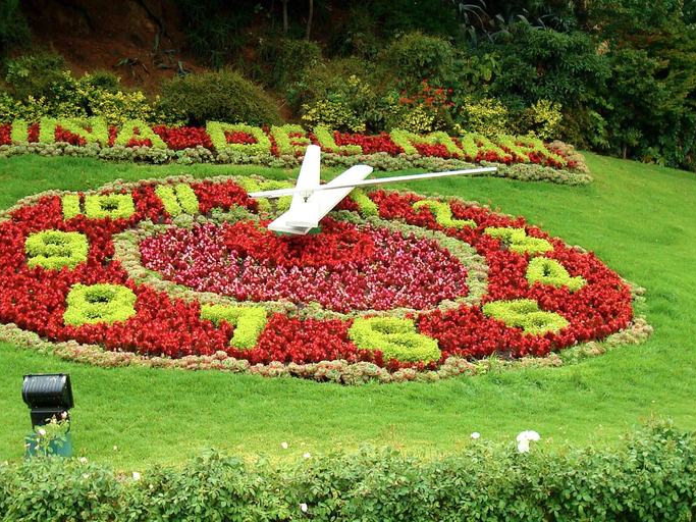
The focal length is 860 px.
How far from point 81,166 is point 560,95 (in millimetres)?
9129

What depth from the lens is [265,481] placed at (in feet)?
17.8

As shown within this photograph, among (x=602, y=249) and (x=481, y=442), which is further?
(x=602, y=249)

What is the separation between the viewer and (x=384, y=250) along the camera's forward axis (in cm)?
1082

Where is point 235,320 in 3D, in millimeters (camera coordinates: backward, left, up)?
(-8748, 1142, -607)

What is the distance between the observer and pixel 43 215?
10.7 metres

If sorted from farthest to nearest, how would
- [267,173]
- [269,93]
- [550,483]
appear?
[269,93] → [267,173] → [550,483]

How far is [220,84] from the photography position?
14463mm

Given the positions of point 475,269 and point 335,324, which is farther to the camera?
point 475,269

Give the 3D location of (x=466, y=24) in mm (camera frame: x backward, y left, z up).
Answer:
(-18800, -2597, 5182)

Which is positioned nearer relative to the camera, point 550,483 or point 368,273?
point 550,483

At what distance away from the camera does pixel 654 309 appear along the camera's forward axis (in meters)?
9.89

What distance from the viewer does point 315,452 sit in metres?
6.48

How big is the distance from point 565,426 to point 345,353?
2.23 meters

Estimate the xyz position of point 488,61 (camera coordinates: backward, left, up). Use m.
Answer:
(-16.64, -2.74, 3.87)

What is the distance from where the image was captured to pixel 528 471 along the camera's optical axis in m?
5.53

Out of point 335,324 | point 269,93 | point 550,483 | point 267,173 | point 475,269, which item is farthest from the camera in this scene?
point 269,93

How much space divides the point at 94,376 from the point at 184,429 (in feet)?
4.01

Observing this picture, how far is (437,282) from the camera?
10168 mm

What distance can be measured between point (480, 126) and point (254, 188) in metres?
5.45

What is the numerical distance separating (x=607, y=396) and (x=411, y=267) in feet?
10.7

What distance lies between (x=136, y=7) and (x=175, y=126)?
4989 mm

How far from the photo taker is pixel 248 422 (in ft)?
22.8
